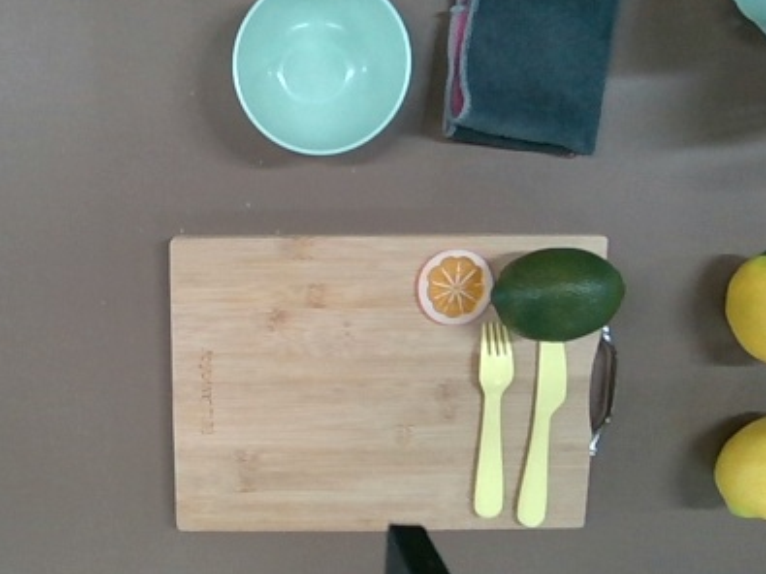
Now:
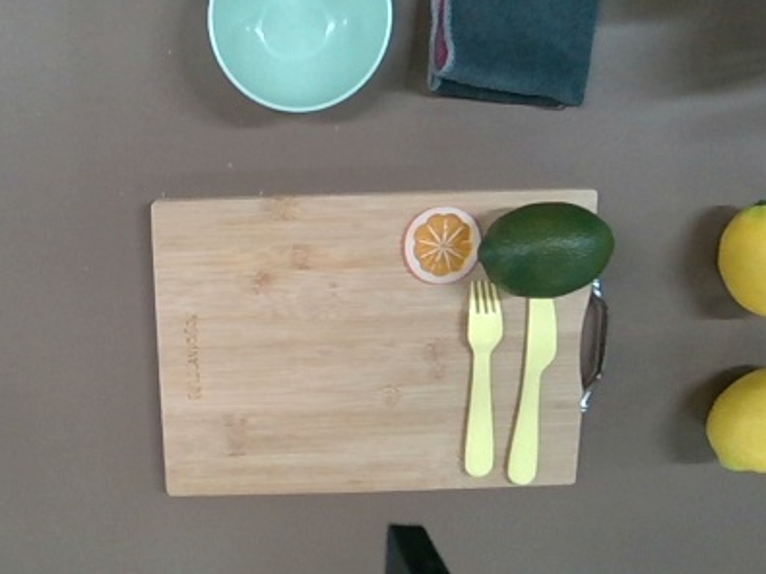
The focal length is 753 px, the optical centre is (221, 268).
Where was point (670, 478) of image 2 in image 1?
[677, 523]
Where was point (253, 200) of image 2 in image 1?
[270, 239]
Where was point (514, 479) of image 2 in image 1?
[524, 521]
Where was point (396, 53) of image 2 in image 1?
[413, 99]
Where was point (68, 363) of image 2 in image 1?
[83, 395]
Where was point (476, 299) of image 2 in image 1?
[487, 341]
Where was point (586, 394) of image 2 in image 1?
[595, 437]
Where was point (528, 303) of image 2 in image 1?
[538, 346]
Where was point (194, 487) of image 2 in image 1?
[204, 523]
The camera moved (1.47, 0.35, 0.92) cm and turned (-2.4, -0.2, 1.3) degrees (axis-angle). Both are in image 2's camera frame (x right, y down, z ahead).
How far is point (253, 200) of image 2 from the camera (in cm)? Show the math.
Match in image 1: (270, 239)
Lens distortion: small
Without the rotation = (270, 239) rotated by (2.4, 0.2, -1.3) degrees = (272, 206)
Disparity in x = 272 - 253 = 19 px
Pixels from centre = 272 - 221 = 51 px
Depth = (focal length * move right - pixels from centre * move ahead) / disparity = (753 * 1.47 - 51 * 0.92) / 19 = (1106.91 - 46.92) / 19 = 1059.99 / 19 = 55.8 cm
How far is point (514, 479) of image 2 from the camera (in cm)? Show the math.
Match in image 1: (524, 521)
Lens distortion: small
Without the rotation = (524, 521) rotated by (2.4, 0.2, -1.3) degrees = (528, 480)
Disparity in x = 528 - 514 = 14 px
Pixels from centre = 528 - 221 = 307 px
Depth = (focal length * move right - pixels from centre * move ahead) / disparity = (753 * 1.47 - 307 * 0.92) / 14 = (1106.91 - 282.44) / 14 = 824.47 / 14 = 58.9 cm
